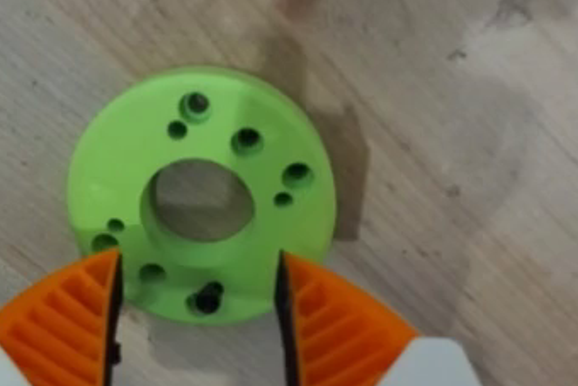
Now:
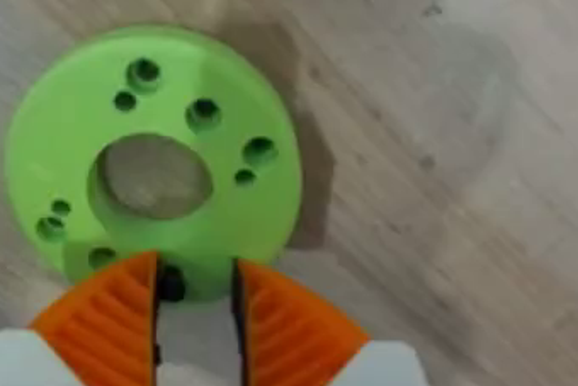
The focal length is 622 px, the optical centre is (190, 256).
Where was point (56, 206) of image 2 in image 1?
[112, 224]
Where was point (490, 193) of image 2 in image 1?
[514, 221]
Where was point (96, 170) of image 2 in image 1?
[148, 193]
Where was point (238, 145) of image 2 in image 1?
[278, 170]
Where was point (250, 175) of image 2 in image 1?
[289, 198]
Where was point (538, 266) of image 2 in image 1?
[562, 293]
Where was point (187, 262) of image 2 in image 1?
[230, 280]
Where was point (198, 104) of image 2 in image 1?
[241, 133]
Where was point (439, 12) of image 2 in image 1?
[463, 56]
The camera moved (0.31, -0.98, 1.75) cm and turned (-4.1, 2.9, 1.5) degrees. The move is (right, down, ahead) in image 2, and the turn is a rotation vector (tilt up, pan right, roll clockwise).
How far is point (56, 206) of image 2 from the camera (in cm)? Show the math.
Match in image 1: (112, 224)
Lens distortion: small
With the camera's turn undone = (112, 224) rotated by (4.1, -2.9, -1.5) degrees = (78, 181)
Shift in y = 181 - 206 = -25 px
Pixels from centre = 181 - 256 = -75 px
Depth = (focal length * move down - pixels from centre * move ahead) / shift = (622 * (-0.98) - (-75) * 1.75) / (-25) = (-609.56 - (-131.25)) / (-25) = -478.31 / (-25) = 19.1 cm
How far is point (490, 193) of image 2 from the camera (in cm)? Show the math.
Match in image 1: (514, 221)
Lens distortion: small
With the camera's turn undone = (514, 221) rotated by (4.1, -2.9, -1.5) degrees = (475, 170)
Shift in y = 170 - 193 = -23 px
Pixels from centre = 170 - 256 = -86 px
Depth = (focal length * move down - pixels from centre * move ahead) / shift = (622 * (-0.98) - (-86) * 1.75) / (-23) = (-609.56 - (-150.5)) / (-23) = -459.06 / (-23) = 20.0 cm
